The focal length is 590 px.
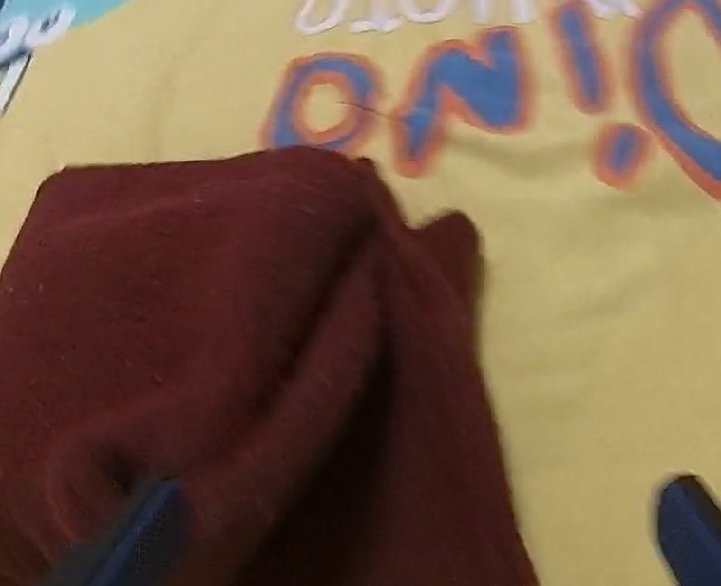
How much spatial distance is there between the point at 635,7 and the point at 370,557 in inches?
16.76

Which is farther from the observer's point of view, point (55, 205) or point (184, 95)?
point (184, 95)

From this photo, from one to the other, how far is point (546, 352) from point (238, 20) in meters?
0.36

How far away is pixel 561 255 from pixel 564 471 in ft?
0.37

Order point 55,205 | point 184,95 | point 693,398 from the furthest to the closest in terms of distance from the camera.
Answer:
point 184,95
point 55,205
point 693,398

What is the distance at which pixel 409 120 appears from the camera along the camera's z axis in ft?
1.15

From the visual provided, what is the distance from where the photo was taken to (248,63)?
1.344 feet

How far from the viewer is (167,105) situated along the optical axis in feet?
1.33

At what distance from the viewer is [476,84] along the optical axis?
357 millimetres

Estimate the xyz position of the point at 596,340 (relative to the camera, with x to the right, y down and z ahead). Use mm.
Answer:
(115, 23, 270)

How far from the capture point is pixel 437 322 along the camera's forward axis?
0.26m

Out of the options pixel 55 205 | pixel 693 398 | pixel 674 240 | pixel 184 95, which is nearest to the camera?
pixel 693 398

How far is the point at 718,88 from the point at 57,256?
0.42m

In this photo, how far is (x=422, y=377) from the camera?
254mm

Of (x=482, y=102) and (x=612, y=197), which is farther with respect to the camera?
(x=482, y=102)

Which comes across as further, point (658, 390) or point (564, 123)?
point (564, 123)

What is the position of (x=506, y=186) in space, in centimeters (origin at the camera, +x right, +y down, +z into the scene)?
(8.1, -6.0, 31.7)

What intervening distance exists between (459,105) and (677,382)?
0.688 ft

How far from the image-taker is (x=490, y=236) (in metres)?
0.31

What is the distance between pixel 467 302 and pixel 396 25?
0.24 meters

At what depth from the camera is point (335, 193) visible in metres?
0.26

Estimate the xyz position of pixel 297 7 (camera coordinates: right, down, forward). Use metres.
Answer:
(-0.056, -0.231, 0.434)

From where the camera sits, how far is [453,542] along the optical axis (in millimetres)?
227
